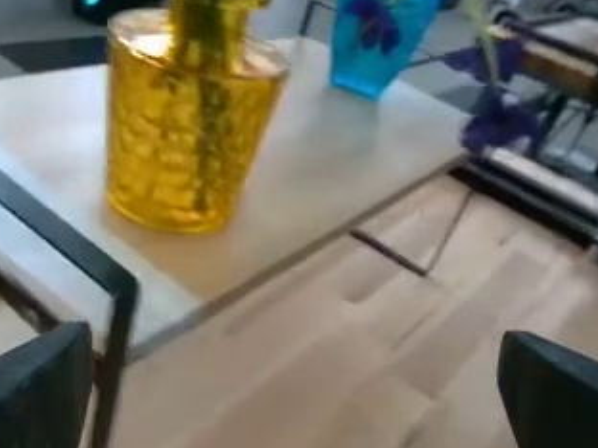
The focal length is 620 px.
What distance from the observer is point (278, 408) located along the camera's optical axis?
39.4cm

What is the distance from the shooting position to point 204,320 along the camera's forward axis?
24.1cm

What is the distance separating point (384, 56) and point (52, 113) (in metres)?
0.244

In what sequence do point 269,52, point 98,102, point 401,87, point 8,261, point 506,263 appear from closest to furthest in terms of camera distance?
1. point 8,261
2. point 269,52
3. point 98,102
4. point 401,87
5. point 506,263

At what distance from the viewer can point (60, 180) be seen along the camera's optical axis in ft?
0.904

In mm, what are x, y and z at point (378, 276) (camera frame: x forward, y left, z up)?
(555, -69, -47)

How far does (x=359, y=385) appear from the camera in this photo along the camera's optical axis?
433mm

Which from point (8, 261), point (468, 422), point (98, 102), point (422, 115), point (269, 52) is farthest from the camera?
point (422, 115)

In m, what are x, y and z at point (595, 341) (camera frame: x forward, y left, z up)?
(0.565, -0.261, -0.105)

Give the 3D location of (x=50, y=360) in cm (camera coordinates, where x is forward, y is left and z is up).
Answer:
(8.4, 3.5, -1.9)

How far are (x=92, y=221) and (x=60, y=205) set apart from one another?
17 mm

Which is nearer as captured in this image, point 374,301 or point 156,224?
point 156,224

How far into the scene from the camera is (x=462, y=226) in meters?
0.685

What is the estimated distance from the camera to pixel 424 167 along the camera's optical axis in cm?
40.7

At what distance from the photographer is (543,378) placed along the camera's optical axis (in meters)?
0.096

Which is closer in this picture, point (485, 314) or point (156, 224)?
point (156, 224)

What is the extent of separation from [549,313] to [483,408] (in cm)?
17.3

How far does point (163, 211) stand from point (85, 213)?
34 mm

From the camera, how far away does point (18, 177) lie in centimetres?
26.9

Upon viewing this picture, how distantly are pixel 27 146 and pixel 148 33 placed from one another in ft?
0.307

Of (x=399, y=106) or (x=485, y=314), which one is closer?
(x=399, y=106)

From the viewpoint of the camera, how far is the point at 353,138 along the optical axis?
1.363ft

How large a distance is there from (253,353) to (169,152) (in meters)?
0.218
